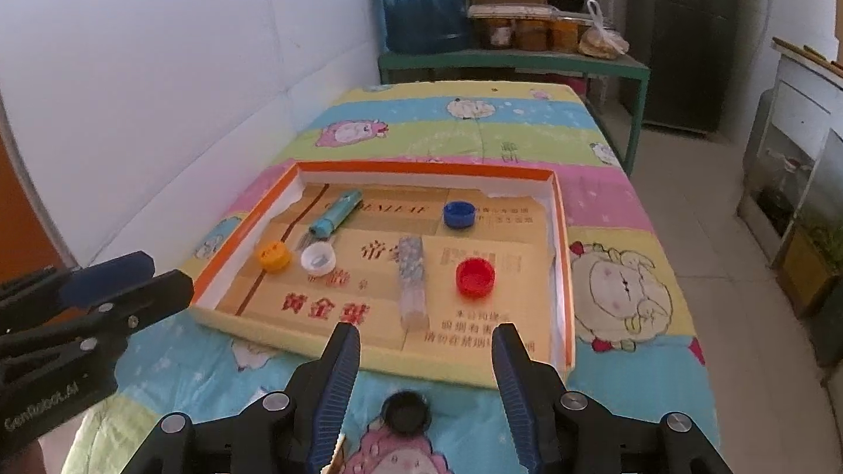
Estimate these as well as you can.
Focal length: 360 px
Scanning upward from the bottom edge of the image, which of the teal lighter or the black cap located at (406, 411) do you hit last?
the teal lighter

Moving a pointer rightward across the image, is the orange cap located at (272, 258) reached after the black cap located at (406, 411)?
no

With the camera held level facing south, which way from centre lies the orange cap located at (272, 258), west or east?
east

If you read the photo like a line of Hebrew text, does the orange-rimmed cardboard tray located at (562, 248) come before or after the middle?
before

If the image is revealed gradually from the bottom up, which of the white cap located at (319, 258) or the black cap located at (406, 411) appears last?
the white cap

If a cord tied at the lens exactly reached the black cap located at (406, 411), would it be too short for the white cap located at (319, 258)?
yes

